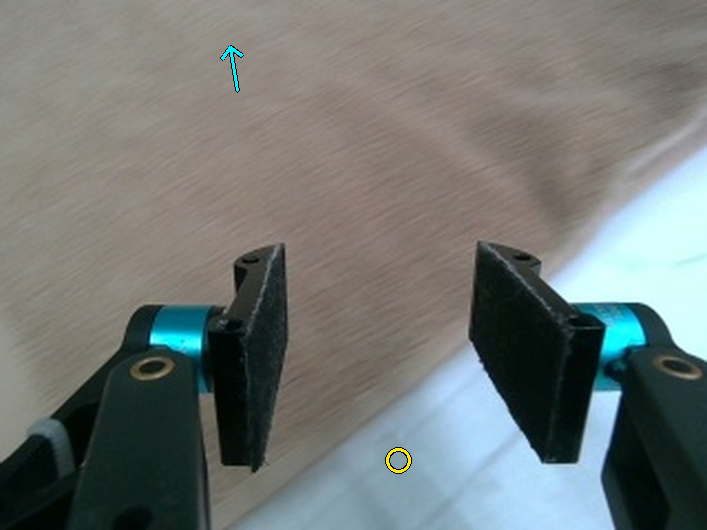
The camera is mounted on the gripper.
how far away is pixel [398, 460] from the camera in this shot About 0.137 m.
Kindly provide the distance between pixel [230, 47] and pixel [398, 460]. About 0.201 m.
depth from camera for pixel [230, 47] About 0.231 m.
